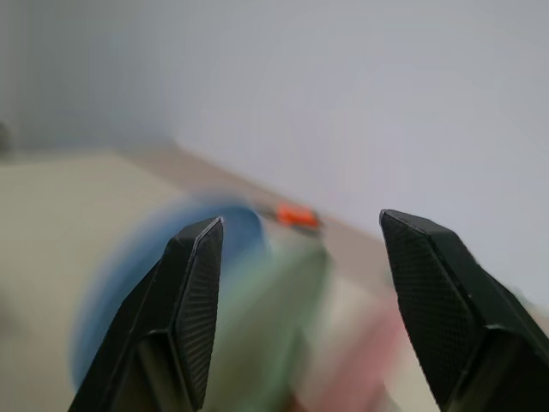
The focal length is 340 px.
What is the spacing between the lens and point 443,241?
0.072 m

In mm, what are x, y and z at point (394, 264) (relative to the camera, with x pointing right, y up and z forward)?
(34, -16, 91)

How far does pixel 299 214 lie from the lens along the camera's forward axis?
73.0 cm

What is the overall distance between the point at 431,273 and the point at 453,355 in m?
0.016

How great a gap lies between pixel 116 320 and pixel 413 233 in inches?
2.57

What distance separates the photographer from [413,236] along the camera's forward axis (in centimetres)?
7.8

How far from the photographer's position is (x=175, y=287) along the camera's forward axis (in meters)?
0.064

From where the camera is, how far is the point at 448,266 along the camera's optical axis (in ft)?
0.217

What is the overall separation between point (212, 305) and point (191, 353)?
0.049 feet

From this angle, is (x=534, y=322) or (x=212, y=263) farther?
(x=212, y=263)

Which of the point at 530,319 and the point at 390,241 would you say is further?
the point at 390,241

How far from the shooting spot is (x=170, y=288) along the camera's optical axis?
0.064 metres

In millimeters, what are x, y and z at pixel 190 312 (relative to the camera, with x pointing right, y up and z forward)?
(-16, -21, 66)

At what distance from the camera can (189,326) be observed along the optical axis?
6.5 centimetres

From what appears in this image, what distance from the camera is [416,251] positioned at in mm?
77

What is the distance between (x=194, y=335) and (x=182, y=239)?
21 millimetres

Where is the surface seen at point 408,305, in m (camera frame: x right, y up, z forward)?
(0.033, -0.024, 0.081)

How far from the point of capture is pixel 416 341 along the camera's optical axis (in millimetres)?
77

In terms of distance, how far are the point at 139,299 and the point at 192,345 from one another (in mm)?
14

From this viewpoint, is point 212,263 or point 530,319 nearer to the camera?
point 530,319

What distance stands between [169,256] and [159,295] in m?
0.011
